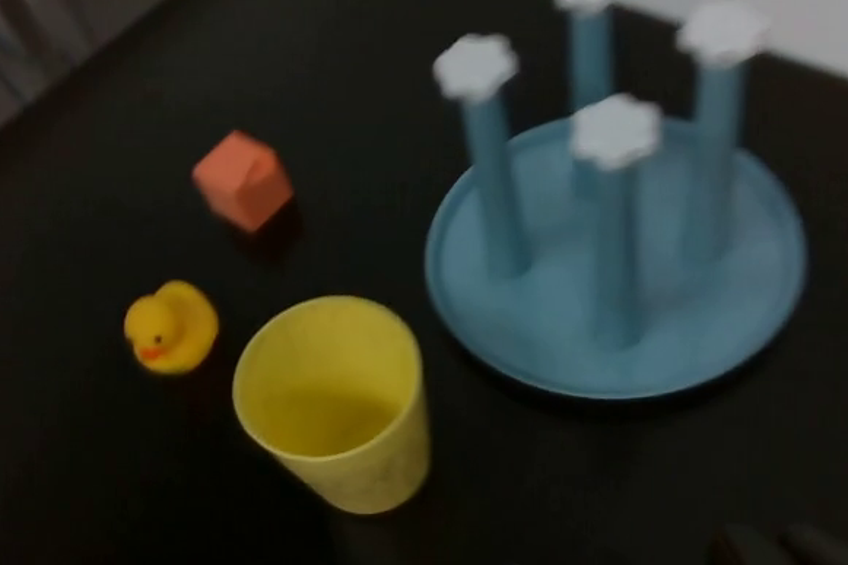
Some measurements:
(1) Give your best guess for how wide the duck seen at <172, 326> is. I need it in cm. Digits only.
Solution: 5
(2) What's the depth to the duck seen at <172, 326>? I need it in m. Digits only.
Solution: 0.46
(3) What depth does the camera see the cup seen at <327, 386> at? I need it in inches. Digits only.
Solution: 16
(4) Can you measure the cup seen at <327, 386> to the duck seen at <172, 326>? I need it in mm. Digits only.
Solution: 102
